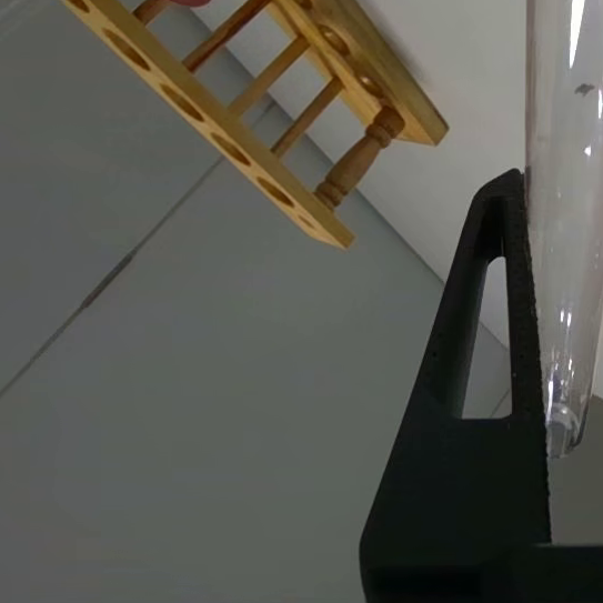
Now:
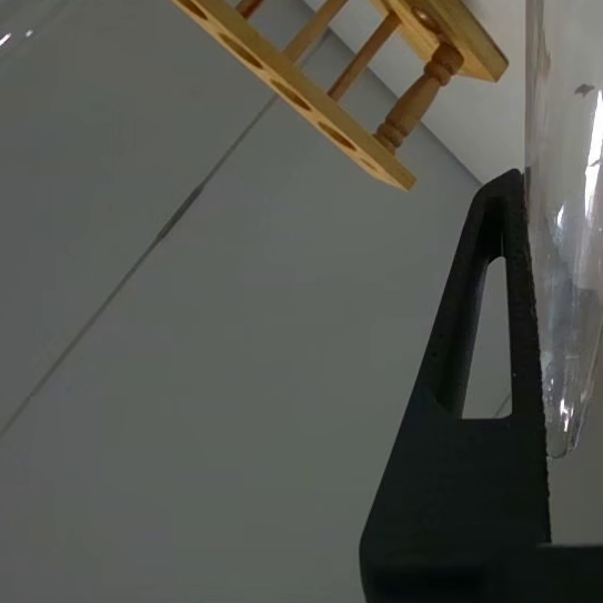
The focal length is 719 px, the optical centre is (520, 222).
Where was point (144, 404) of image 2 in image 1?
[56, 487]
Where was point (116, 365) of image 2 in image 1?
[27, 443]
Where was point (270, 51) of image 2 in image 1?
[213, 104]
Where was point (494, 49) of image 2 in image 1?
[434, 113]
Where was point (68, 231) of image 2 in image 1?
out of view
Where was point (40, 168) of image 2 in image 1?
out of view
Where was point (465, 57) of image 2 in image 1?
[406, 121]
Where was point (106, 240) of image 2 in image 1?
[26, 307]
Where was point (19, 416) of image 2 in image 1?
out of view
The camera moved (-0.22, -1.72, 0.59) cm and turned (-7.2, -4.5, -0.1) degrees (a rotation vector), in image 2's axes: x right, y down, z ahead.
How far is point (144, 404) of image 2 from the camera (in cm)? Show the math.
Same point in image 1: (56, 487)
Lens distortion: too large to triangulate
Depth by eye ≈ 54.0 cm
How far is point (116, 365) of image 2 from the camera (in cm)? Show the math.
Same point in image 1: (27, 443)
Lens distortion: too large to triangulate
Depth by eye ≈ 51.8 cm
